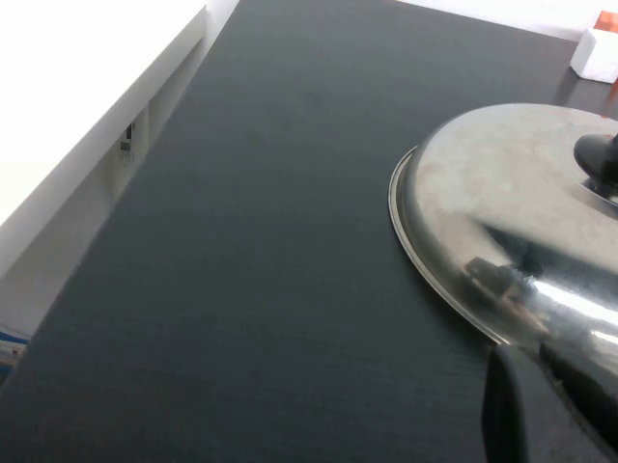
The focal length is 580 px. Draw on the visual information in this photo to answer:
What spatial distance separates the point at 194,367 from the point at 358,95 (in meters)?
0.25

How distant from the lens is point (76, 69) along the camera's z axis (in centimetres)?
47.6

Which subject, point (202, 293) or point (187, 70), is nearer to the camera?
point (202, 293)

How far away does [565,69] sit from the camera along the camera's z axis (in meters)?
0.51

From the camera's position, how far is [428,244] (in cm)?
27.7

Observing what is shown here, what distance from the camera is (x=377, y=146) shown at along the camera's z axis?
1.167ft

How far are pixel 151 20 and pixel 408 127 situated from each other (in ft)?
1.06

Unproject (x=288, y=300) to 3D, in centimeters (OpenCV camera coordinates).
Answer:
(-0.7, 2.6, 24.4)

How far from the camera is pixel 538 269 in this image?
247mm

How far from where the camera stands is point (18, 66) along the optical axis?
1.524ft

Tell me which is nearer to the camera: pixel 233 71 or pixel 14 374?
pixel 14 374

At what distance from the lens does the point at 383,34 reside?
50.3cm

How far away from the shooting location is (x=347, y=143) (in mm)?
352

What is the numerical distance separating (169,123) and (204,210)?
0.269ft

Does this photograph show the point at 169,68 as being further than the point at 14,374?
Yes

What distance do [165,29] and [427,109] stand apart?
292mm

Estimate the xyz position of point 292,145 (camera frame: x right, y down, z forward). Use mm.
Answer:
(-8, -55, 340)
